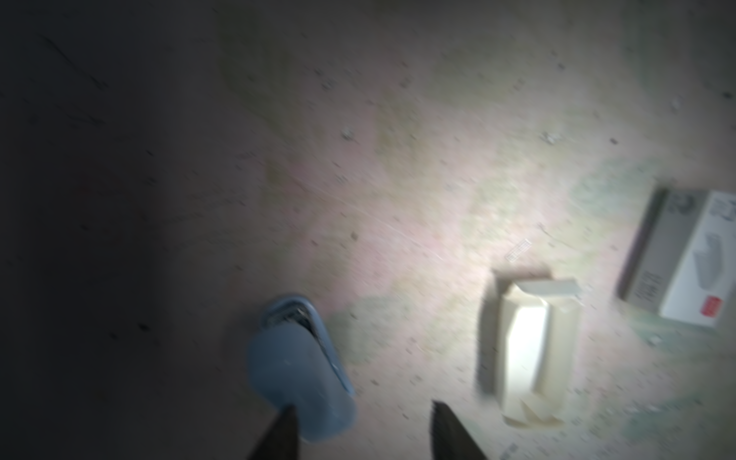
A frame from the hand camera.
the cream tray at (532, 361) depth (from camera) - 14.6cm
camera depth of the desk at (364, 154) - 12.6cm
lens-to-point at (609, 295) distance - 14.4cm
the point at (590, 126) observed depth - 13.0cm
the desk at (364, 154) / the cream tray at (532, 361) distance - 13.3cm
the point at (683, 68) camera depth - 12.9cm
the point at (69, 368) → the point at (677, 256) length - 29.2cm
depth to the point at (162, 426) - 14.0cm
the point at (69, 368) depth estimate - 13.2cm
